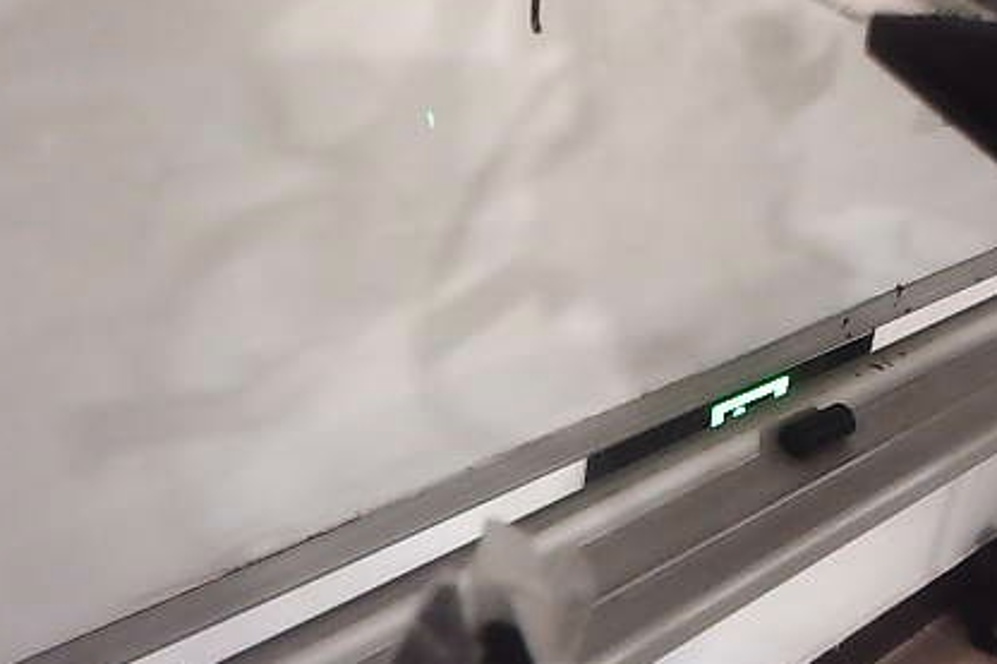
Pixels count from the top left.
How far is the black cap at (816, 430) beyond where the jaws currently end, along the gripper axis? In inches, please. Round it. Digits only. 12
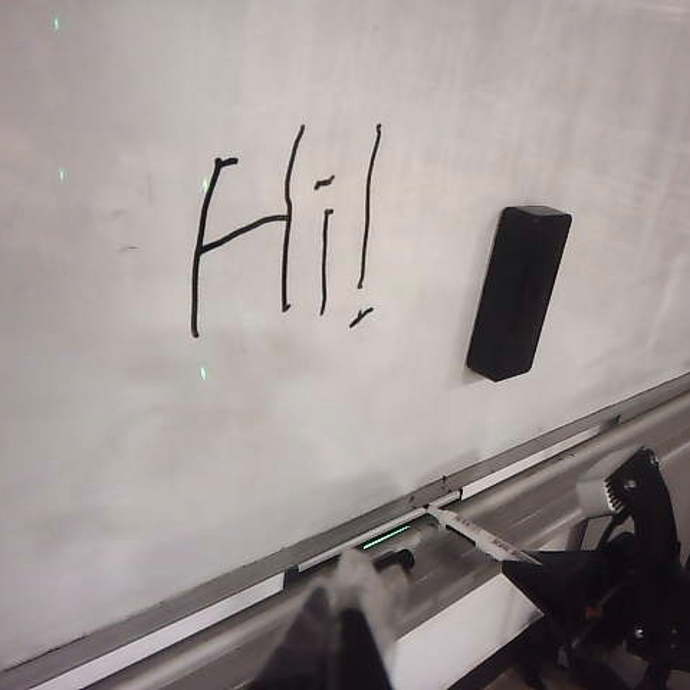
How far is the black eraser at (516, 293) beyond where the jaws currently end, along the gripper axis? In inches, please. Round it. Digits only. 14
